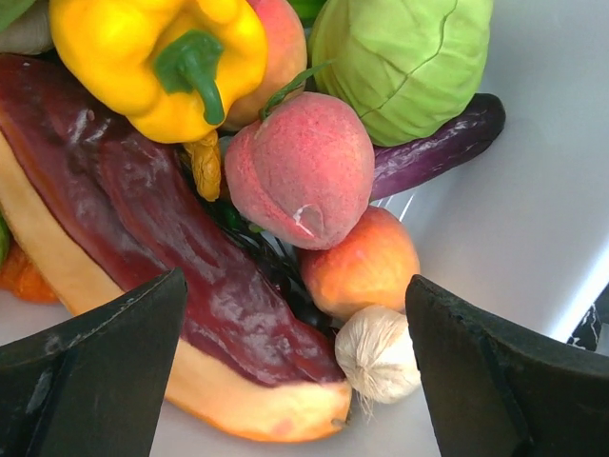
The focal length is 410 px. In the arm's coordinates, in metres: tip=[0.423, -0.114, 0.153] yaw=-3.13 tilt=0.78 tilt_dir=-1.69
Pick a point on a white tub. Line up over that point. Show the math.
White tub: pixel (529, 223)
Where the gripper would land: (275, 242)
Gap right in the picture ≈ 0.116 m
Gap up in the picture ≈ 0.019 m
Picture right, in the arm's axes = (cos(yaw), sin(yaw)) = (cos(-3.13), sin(-3.13)) = (-1.000, -0.012)
Picture up, in the arm's axes = (-sin(yaw), cos(yaw)) = (0.012, -1.000)
Move = gap right × picture right + gap up × picture up = 0.116 × (-1.000, -0.012) + 0.019 × (0.012, -1.000) = (-0.116, -0.020) m
New position = tip + move = (0.423, -0.114) + (-0.116, -0.020) = (0.307, -0.134) m
Distance to move = √((-0.116)² + (-0.020)²) = 0.118 m
Lined up before moving (within 0.02 m)? 0.118 ≥ 0.02, so no
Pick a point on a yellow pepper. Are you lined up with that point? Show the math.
Yellow pepper: pixel (165, 56)
Where the gripper would land: (275, 242)
Gap right in the picture ≈ -0.045 m
Gap up in the picture ≈ 0.082 m
Picture right, in the arm's axes = (cos(yaw), sin(yaw)) = (cos(-3.13), sin(-3.13)) = (-1.000, -0.012)
Picture up, in the arm's axes = (-sin(yaw), cos(yaw)) = (0.012, -1.000)
Move = gap right × picture right + gap up × picture up = -0.045 × (-1.000, -0.012) + 0.082 × (0.012, -1.000) = (0.046, -0.081) m
New position = tip + move = (0.423, -0.114) + (0.046, -0.081) = (0.469, -0.195) m
Distance to move = √(0.046² + (-0.081)²) = 0.093 m
Lined up (within 0.02 m)? 0.093 ≥ 0.02, so no
